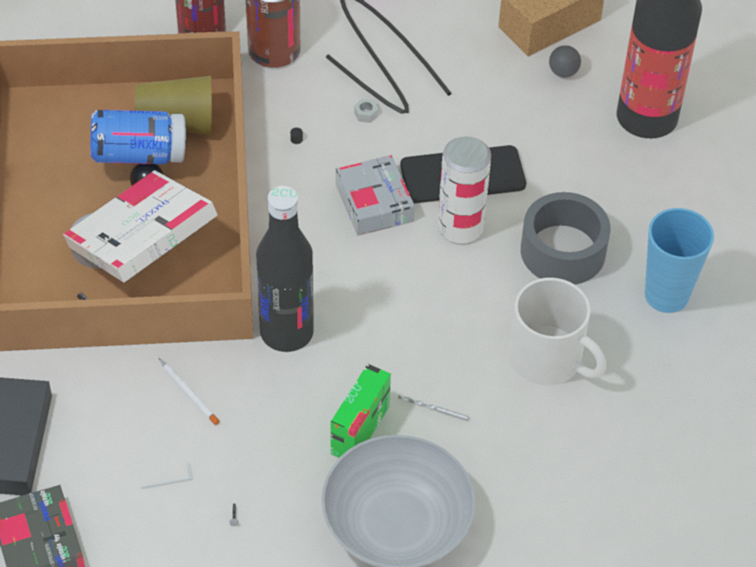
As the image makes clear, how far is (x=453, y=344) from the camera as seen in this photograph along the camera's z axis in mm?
2117

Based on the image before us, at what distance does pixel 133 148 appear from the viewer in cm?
217.3

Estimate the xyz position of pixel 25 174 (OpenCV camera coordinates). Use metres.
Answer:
(-0.414, -0.128, 2.248)

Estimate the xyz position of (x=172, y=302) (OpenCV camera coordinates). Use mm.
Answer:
(-221, 21, 2051)

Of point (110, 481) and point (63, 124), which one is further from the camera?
point (63, 124)

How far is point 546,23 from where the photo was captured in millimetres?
2354

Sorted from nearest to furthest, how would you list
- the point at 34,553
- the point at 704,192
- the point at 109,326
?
the point at 34,553, the point at 109,326, the point at 704,192

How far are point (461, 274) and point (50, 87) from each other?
56.6 centimetres

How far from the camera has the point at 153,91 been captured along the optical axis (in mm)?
2241

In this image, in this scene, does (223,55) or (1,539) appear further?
(223,55)

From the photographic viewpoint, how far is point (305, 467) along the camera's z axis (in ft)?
6.62

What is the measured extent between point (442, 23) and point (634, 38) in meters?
0.30

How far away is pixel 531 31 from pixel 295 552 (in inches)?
29.64

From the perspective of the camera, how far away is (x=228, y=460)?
6.630 ft

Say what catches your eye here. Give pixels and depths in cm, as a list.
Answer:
- pen [190,393]: 206.2 cm
- can [464,189]: 211.9 cm

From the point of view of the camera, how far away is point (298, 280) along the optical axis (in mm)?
2008

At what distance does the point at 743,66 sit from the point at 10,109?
90.2 cm

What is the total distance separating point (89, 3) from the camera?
2423 millimetres
